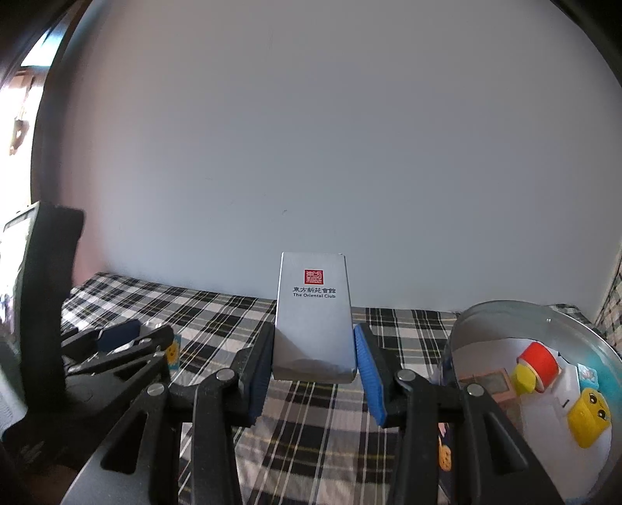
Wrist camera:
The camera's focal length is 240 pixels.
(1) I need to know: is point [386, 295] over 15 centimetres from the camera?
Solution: Yes.
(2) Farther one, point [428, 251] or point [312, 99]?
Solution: Between point [428, 251] and point [312, 99], the one lying at greater depth is point [428, 251].
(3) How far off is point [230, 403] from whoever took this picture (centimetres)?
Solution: Point [230, 403] has a depth from the camera of 6 centimetres.
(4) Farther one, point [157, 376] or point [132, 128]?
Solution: When point [157, 376] and point [132, 128] are compared by camera distance, the farther is point [132, 128].
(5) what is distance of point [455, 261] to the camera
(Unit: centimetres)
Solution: Point [455, 261] has a depth from the camera of 30 centimetres.
